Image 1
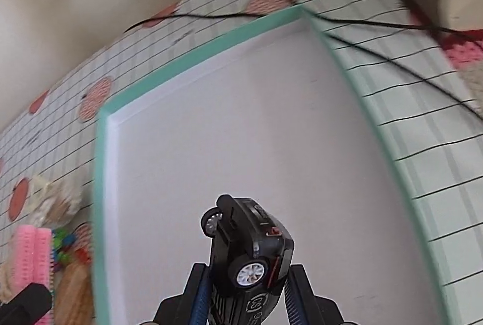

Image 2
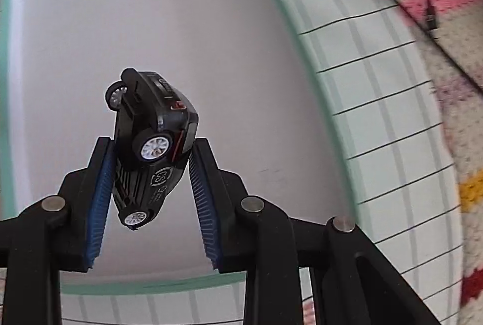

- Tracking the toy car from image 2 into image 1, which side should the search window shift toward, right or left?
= right
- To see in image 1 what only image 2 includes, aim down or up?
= down
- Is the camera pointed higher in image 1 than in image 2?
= yes
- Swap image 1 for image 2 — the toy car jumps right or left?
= left
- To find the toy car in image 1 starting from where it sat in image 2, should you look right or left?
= right
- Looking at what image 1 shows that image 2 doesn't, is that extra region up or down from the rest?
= up
